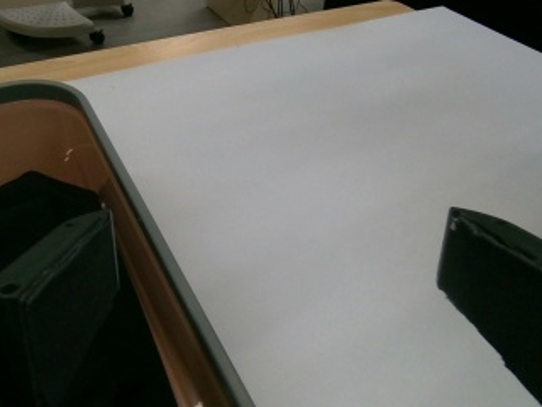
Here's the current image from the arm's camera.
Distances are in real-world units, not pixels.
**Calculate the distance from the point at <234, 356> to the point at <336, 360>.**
around 5.9 cm

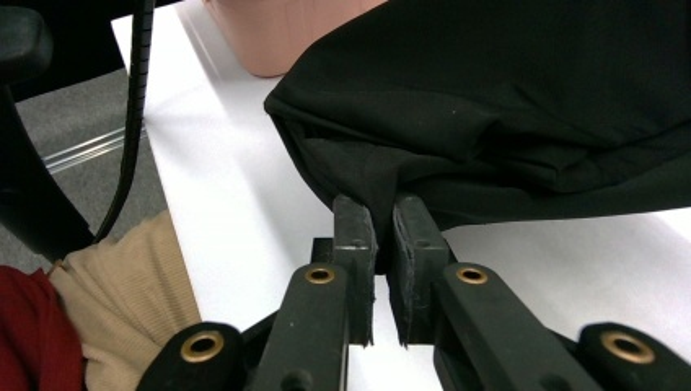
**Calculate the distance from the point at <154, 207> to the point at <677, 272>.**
around 105.5 cm

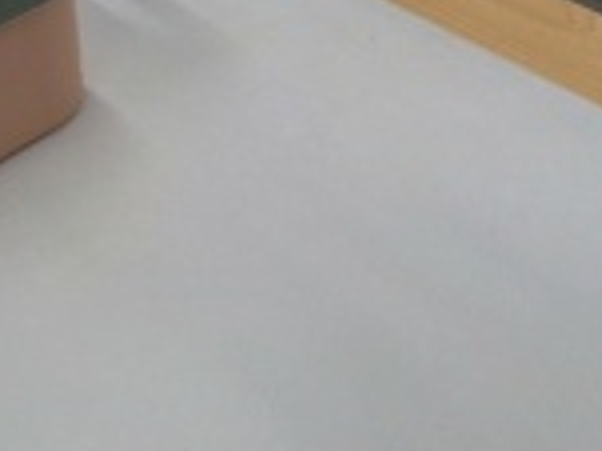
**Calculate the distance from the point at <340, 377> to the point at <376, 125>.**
around 13.5 cm

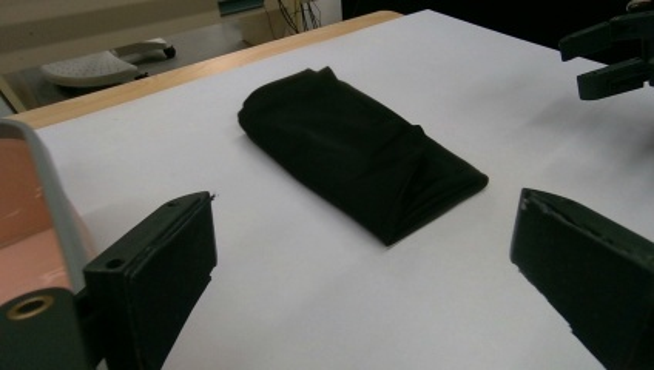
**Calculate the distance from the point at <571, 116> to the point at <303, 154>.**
around 30.8 cm

